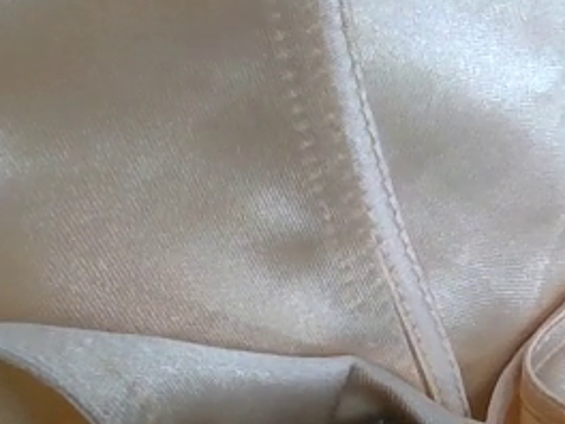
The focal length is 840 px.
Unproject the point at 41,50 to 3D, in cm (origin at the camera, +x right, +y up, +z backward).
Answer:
(-2.9, 1.9, -11.1)

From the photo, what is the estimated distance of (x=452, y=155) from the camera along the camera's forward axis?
0.483 ft

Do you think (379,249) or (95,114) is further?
(379,249)

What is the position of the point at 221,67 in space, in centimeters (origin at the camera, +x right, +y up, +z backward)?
(-0.8, 2.0, -12.4)

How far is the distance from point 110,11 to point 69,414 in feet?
0.170

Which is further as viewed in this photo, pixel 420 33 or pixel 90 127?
pixel 420 33

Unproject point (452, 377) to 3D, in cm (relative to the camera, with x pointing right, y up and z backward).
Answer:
(3.2, -3.2, -15.5)

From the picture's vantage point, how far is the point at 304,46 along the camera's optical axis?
0.128 meters

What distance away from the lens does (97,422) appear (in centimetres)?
11.2

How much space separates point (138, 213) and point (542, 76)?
0.264ft

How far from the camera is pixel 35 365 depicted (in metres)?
0.108

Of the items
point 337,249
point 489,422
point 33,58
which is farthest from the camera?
point 489,422

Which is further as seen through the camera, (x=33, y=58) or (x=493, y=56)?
(x=493, y=56)

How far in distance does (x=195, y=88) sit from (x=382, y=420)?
0.200 feet

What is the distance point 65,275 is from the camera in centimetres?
11.7

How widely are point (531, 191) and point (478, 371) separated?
1.47 inches

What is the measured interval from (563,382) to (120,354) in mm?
102

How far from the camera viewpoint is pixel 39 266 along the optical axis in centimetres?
11.5

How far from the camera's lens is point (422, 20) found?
139 millimetres

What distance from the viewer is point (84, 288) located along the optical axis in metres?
0.119

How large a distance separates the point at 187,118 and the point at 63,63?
0.058ft

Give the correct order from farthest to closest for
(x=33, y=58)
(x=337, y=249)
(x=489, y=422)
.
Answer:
(x=489, y=422), (x=337, y=249), (x=33, y=58)

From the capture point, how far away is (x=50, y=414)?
112mm
